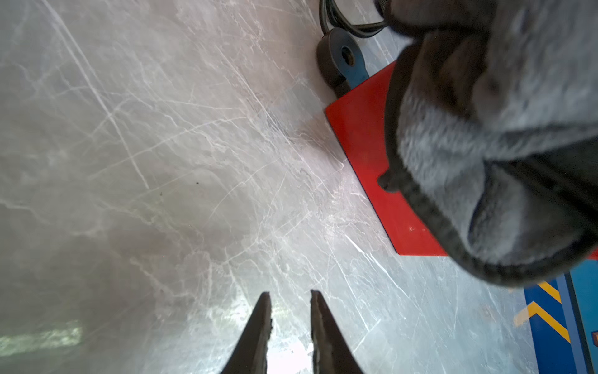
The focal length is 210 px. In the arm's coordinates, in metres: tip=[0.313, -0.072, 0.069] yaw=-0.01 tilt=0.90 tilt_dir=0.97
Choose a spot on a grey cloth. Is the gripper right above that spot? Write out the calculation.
Grey cloth: pixel (499, 94)
Spot straight below the gripper: (244, 281)
Error right in the picture ≈ 0.018 m
Error up in the picture ≈ 0.063 m
Picture right, in the arm's axes = (cos(yaw), sin(yaw)) = (cos(-0.01), sin(-0.01)) = (1.000, -0.010)
Picture up, in the arm's axes = (-sin(yaw), cos(yaw)) = (0.010, 1.000)
Move = error right × picture right + error up × picture up = 0.018 × (1.000, -0.010) + 0.063 × (0.010, 1.000) = (0.019, 0.063) m
Target = tip + move = (0.313, -0.072) + (0.019, 0.063) = (0.332, -0.009) m
Length of the move = √(0.019² + 0.063²) = 0.066 m
Lined up (within 0.02 m)? 0.066 ≥ 0.02, so no
